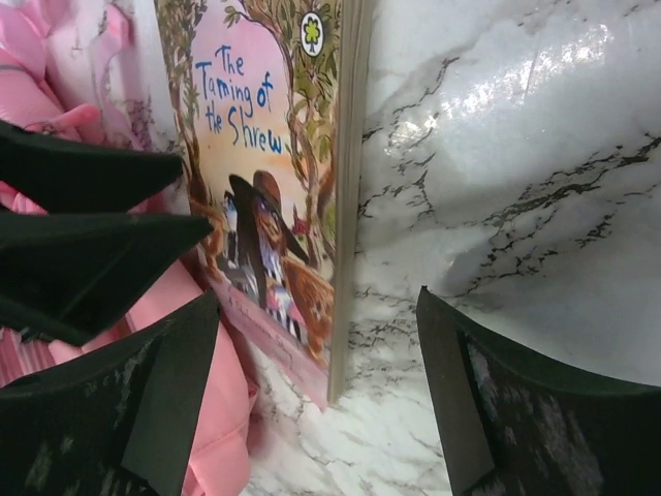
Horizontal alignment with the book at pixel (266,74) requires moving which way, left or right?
Left.
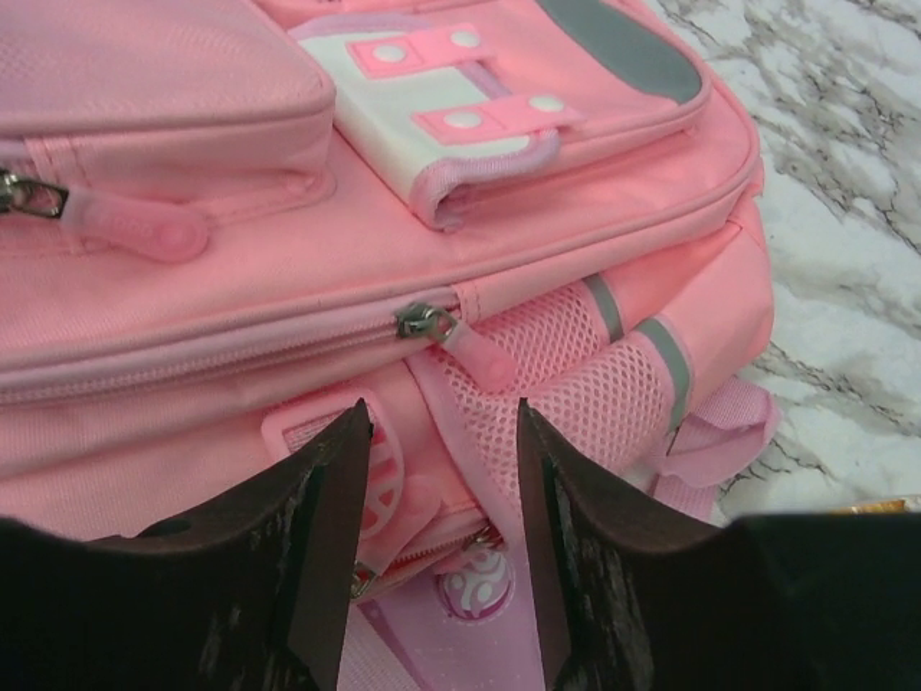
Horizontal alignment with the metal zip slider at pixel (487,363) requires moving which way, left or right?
Right.
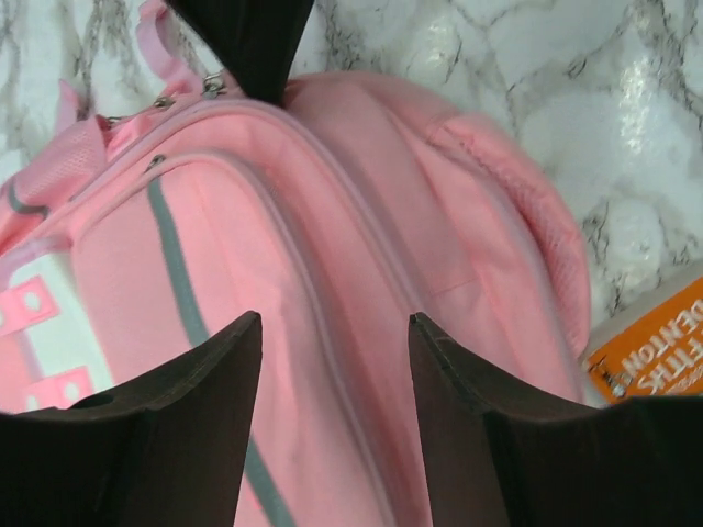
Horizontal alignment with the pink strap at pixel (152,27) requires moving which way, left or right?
Left.
